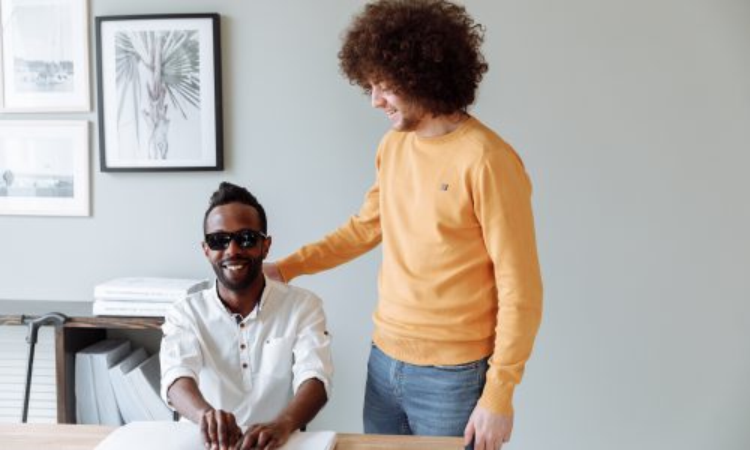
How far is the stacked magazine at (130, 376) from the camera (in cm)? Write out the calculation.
Opposite edges: (75, 413), (174, 414)
Actual size ≈ 32.9 cm
Size in the image = √((174 − 75)² + (414 − 413)²) = 99 px
Focal length ≈ 690 px
Distance from the camera = focal length × actual size / size in the image = 690 × 32.9 / 99 = 229.3 cm
